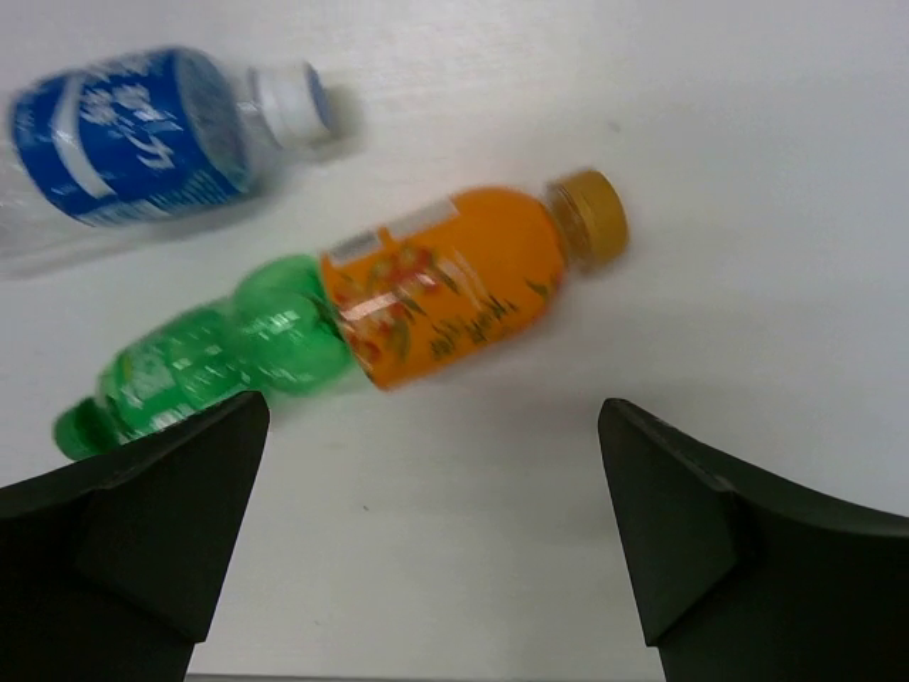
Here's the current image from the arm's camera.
the green bottle at (213, 357) L/R of the gripper = left
remaining stroke from the gripper tips to the orange bottle at (455, 291) (cm) = 6.1
gripper approach distance the green bottle at (213, 357) (cm) = 6.3
side shift to align with the orange bottle at (455, 291) (cm; count left as positive) = -0.6
